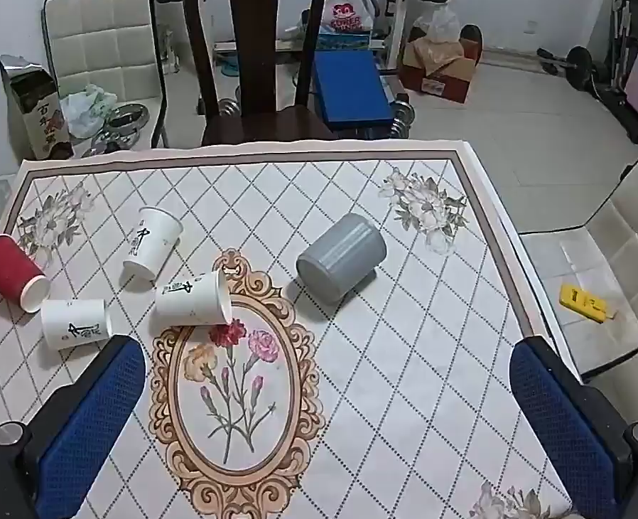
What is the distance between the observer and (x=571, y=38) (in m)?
2.458

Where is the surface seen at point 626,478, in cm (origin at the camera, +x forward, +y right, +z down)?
(5.7, 5.4, 4.1)

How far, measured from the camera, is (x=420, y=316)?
60.4 centimetres

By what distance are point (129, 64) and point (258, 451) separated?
51.71 inches

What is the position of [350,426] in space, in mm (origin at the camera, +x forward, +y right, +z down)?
(510, 38, 206)

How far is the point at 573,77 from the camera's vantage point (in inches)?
97.40

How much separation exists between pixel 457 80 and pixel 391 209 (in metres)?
1.732

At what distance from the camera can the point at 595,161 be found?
6.632 ft

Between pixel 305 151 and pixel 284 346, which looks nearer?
pixel 284 346

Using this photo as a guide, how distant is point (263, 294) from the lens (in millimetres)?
612

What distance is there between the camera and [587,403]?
0.249 ft

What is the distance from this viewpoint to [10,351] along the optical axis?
20.41 inches

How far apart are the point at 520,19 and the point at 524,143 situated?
1027 millimetres

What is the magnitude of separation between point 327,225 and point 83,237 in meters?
0.402

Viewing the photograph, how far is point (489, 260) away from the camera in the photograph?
0.667m

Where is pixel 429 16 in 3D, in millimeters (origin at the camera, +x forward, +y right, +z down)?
(1938, 566, -1225)

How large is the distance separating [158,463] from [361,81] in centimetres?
173.4

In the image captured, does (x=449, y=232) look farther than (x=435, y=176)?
No

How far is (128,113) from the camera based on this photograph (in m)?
1.291

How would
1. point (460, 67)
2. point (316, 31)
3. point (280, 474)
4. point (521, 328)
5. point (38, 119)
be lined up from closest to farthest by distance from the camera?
point (280, 474), point (521, 328), point (38, 119), point (316, 31), point (460, 67)

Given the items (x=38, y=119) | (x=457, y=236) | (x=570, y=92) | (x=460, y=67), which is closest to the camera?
(x=457, y=236)

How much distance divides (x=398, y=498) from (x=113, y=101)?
1.373m
